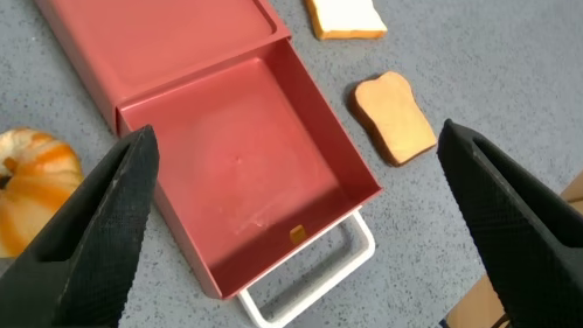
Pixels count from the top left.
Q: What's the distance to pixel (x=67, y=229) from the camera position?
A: Along the camera's viewing axis, pixel (x=67, y=229) is 7.7 cm out.
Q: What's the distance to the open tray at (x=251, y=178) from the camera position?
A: Along the camera's viewing axis, the open tray at (x=251, y=178) is 40.4 cm out.
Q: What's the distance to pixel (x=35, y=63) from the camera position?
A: Along the camera's viewing axis, pixel (x=35, y=63) is 35.5 cm out.
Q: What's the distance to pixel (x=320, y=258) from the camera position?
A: Along the camera's viewing axis, pixel (x=320, y=258) is 40.5 cm out.
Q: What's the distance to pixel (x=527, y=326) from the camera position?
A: Along the camera's viewing axis, pixel (x=527, y=326) is 8.4 cm out.
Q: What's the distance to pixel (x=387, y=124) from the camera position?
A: Along the camera's viewing axis, pixel (x=387, y=124) is 47.6 cm out.
